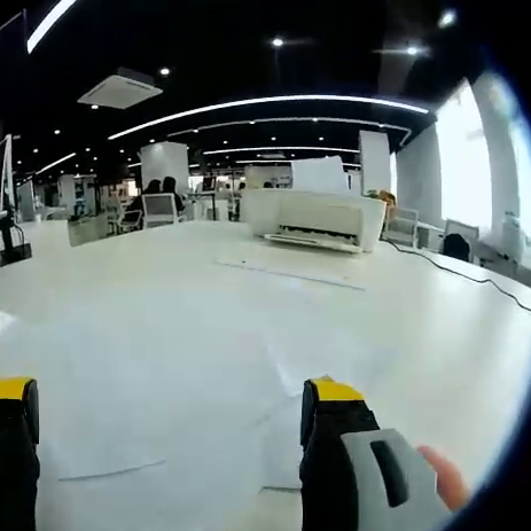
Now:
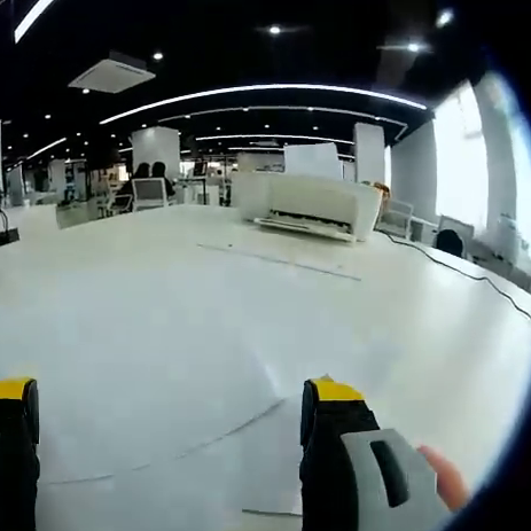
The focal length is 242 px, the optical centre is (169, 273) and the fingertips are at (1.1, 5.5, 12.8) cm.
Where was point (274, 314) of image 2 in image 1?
[284, 324]
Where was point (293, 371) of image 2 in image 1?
[300, 372]
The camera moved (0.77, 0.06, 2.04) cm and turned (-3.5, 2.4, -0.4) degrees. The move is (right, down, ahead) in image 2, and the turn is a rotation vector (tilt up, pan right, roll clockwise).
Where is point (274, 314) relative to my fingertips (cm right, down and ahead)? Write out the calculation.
Same point in image 1: (284, 324)
Lens distortion: too large to triangulate
Depth ≈ 21.2 cm
Right of the camera ≈ 10.0 cm
Down from the camera ≈ 3.9 cm
Offset = (right, down, depth) − fingertips = (10.0, 3.9, 21.2) − (1.1, 5.5, 12.8) = (8.9, -1.6, 8.4) cm
Between the fingers? no
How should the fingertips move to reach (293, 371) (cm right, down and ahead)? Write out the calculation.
Same point in image 1: (300, 372)
Lens distortion: too large to triangulate
Depth ≈ 14.3 cm
Right of the camera ≈ 8.7 cm
Down from the camera ≈ 6.8 cm
Offset = (right, down, depth) − fingertips = (8.7, 6.8, 14.3) − (1.1, 5.5, 12.8) = (7.6, 1.3, 1.5) cm
Between the fingers? no
